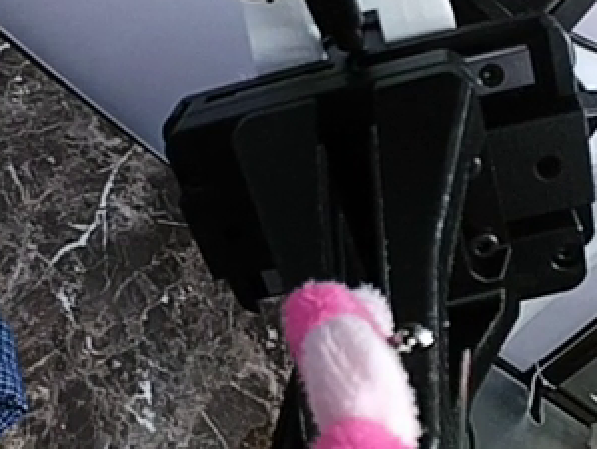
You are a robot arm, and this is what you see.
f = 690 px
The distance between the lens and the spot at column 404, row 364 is 10.2 centimetres.
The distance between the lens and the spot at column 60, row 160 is 60.1 centimetres.
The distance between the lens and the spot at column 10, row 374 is 37.6 centimetres.
